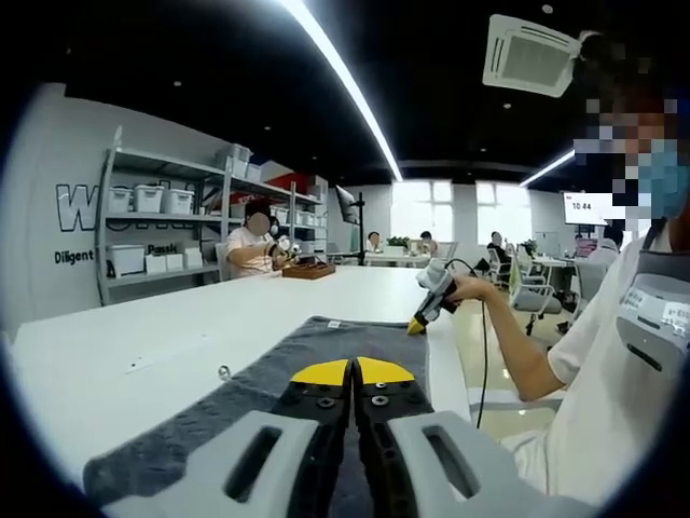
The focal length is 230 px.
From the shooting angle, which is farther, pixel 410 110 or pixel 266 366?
pixel 410 110

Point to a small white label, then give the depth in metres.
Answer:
(335, 324), 0.619 metres

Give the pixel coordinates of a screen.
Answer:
(588,207)

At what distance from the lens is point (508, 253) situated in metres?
4.15

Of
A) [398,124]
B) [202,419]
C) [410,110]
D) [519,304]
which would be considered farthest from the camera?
[398,124]

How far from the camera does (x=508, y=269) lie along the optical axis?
4067 millimetres

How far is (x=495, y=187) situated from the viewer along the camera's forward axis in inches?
194.04

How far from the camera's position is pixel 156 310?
0.60 meters

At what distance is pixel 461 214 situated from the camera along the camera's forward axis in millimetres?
5219

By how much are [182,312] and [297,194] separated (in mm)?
3657

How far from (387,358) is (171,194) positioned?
235.9 cm

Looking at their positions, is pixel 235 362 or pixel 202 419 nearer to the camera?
pixel 202 419

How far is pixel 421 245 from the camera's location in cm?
404.3

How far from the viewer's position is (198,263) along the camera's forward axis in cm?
233.6

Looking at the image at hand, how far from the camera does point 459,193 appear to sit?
524.3cm

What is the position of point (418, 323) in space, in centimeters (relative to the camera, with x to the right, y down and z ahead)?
(17.4, 16.1, 53.6)

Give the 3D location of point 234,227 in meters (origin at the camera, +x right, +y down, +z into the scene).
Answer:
(-1.655, -0.451, 2.970)

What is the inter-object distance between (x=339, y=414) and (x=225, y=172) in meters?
2.91

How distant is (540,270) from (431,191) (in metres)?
3.41
